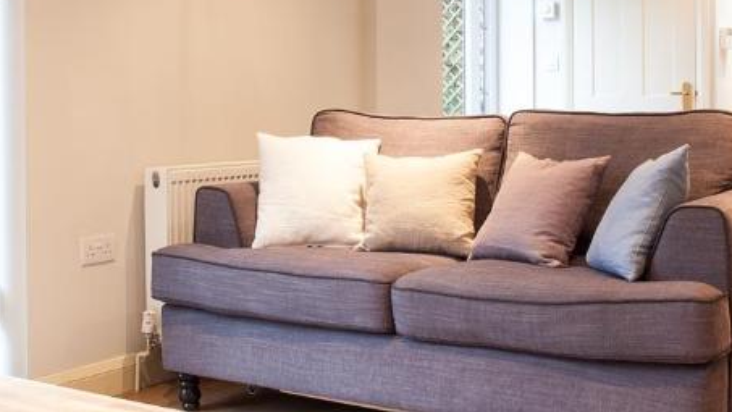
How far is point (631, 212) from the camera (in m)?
3.084
